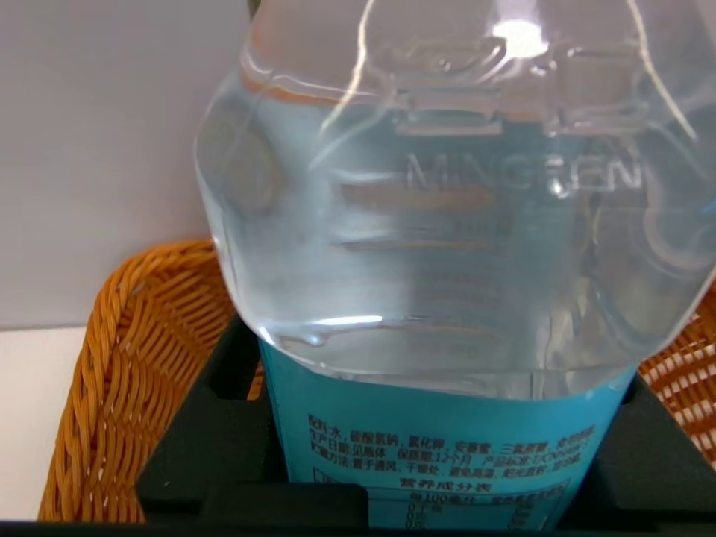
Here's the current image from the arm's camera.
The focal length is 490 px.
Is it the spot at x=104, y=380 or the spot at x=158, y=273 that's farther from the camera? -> spot at x=158, y=273
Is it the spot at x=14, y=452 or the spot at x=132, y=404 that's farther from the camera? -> spot at x=14, y=452
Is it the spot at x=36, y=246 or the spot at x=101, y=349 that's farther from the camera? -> spot at x=36, y=246
